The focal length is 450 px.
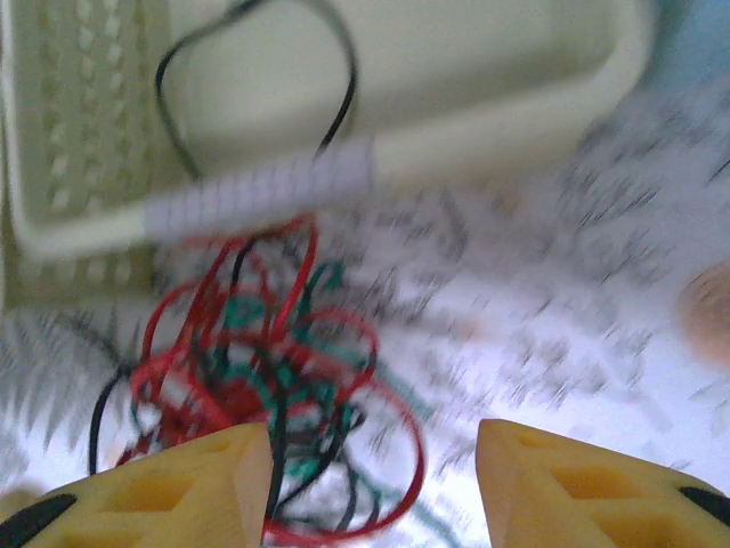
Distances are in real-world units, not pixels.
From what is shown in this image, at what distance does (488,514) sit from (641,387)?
10.8cm

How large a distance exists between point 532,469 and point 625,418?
0.393ft

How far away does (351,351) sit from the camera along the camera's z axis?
204 mm

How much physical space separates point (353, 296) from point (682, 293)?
0.129 m

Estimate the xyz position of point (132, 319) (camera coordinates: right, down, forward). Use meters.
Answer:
(-0.135, 0.026, 0.253)

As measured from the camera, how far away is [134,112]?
218 mm

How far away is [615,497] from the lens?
68 mm

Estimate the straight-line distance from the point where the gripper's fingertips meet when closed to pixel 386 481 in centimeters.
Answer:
11.6

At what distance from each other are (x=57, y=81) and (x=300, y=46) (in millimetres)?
107

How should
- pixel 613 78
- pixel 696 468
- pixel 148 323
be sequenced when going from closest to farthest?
pixel 613 78 < pixel 696 468 < pixel 148 323

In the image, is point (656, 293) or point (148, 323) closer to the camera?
point (656, 293)

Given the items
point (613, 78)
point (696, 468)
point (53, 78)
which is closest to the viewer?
point (613, 78)

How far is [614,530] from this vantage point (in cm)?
5.9

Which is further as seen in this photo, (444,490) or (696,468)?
(444,490)

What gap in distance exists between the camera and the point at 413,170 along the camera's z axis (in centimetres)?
11.2

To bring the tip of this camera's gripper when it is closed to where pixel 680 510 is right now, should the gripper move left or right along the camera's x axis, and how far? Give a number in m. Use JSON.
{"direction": "right", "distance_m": 0.040}

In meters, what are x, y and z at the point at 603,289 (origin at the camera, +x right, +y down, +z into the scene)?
(0.089, 0.006, 0.168)

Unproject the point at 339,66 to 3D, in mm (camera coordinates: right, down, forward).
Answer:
(-14, -97, 209)

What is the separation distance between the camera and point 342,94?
0.208m

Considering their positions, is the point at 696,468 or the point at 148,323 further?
the point at 148,323

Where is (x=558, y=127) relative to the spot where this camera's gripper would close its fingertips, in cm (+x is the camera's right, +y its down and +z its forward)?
(4.1, -6.8, 0.6)

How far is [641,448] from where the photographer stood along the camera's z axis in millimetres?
161

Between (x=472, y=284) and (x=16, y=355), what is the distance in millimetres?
296

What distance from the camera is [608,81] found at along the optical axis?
0.095 metres

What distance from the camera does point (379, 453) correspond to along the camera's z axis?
197 mm

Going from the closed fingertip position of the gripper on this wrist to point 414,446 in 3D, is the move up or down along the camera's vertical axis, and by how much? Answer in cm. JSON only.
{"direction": "down", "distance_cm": 3.9}

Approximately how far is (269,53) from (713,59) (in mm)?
188
